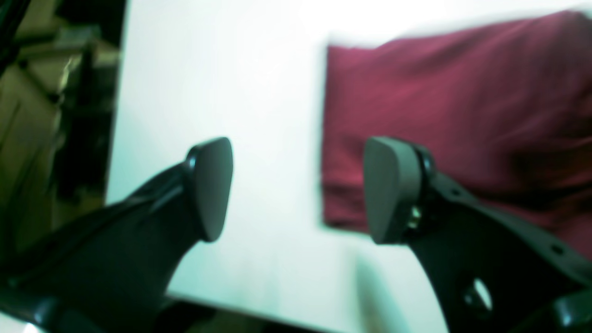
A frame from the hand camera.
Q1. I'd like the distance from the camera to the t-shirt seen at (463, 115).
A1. 7.0 inches

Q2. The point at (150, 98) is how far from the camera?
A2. 10.9 inches

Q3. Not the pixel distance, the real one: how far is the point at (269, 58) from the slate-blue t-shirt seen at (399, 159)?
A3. Not visible

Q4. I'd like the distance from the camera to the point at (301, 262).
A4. 7.9 inches

